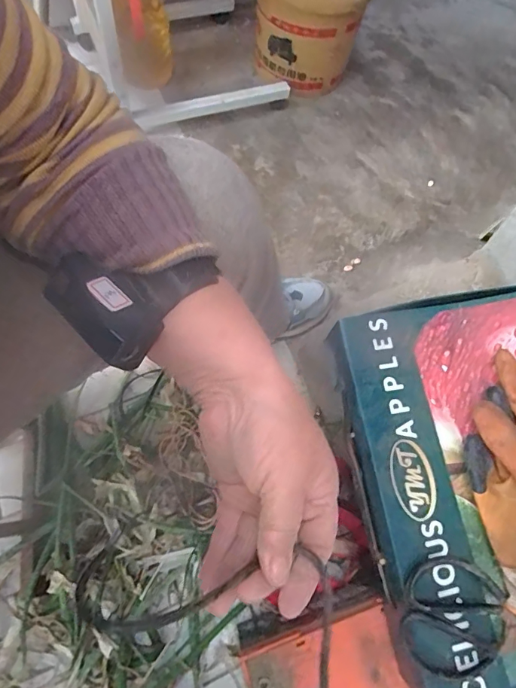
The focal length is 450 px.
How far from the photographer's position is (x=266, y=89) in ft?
3.049

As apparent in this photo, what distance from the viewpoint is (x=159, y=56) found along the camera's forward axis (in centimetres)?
97.5

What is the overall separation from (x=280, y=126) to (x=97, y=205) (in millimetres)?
885

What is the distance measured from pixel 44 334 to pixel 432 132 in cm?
101.5

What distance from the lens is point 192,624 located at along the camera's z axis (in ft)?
2.090

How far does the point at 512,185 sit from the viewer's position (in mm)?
991

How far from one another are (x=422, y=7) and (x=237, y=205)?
136.8 centimetres

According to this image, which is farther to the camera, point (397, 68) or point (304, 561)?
point (397, 68)

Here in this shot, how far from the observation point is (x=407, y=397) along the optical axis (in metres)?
0.483

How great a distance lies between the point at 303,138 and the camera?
39.95 inches

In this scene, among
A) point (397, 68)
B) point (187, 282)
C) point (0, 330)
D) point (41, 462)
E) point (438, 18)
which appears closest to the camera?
point (187, 282)

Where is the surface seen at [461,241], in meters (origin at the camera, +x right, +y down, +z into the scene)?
(0.409, -0.209, 0.901)

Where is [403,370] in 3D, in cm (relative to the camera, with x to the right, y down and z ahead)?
(15.6, 2.7, 49.1)

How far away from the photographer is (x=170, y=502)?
2.175 ft

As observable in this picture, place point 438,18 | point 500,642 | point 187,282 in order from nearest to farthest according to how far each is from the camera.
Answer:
point 187,282 < point 500,642 < point 438,18

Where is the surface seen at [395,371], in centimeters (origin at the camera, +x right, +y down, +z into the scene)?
(14.7, 2.8, 48.8)

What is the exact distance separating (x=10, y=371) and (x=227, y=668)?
50.7 centimetres

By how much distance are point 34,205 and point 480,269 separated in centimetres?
60.0

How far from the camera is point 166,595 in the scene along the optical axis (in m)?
0.657

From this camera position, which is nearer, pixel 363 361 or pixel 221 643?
pixel 363 361

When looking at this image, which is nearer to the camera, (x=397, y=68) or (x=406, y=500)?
(x=406, y=500)

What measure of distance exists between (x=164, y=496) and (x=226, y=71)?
93.2 cm

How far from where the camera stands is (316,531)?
0.276 meters
